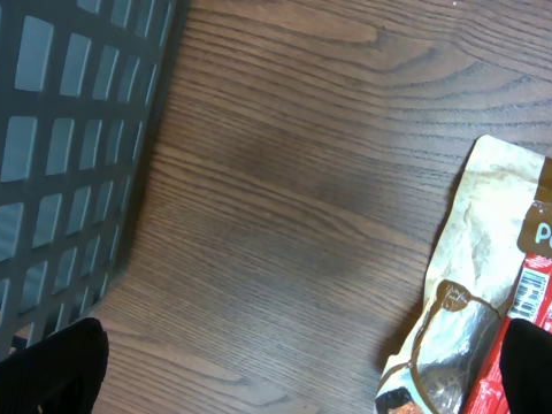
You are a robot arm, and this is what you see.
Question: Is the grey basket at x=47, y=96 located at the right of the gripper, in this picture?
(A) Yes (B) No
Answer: B

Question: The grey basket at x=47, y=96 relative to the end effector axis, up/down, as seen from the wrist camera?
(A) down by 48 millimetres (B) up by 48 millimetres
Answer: B

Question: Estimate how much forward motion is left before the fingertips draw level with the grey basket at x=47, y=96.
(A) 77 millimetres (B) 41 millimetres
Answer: A

